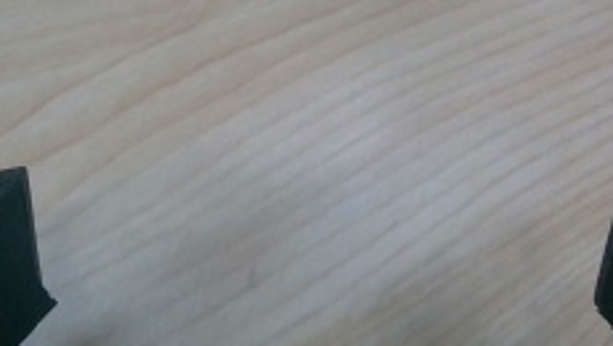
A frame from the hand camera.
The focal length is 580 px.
> Estimate the camera's range to the point at (93,286). [cm] Reply in plain English.
The point at (93,286) sits about 11.1 centimetres away.
> Check: the point at (6,3) nearer than 10 centimetres to camera? Answer yes or no.
No
> Please tell me the depth of the point at (505,326) as seen from the camera. [cm] Reply in plain English.
Looks like 12.0 centimetres.
> Which is the far one, the point at (215,22) or the point at (109,283)? Reply in plain English.
Looks like the point at (215,22).
> Distance of the point at (360,289) from camera < 30 centimetres? Answer yes or no.
Yes
> Measure the point at (6,3) to the point at (93,286), straight line. [cm] Reply in plain English.
Close to 8.7 centimetres.
> What distance is the point at (67,180) from the camera at in cm? Reply in plain English.
Looks like 12.3 centimetres.
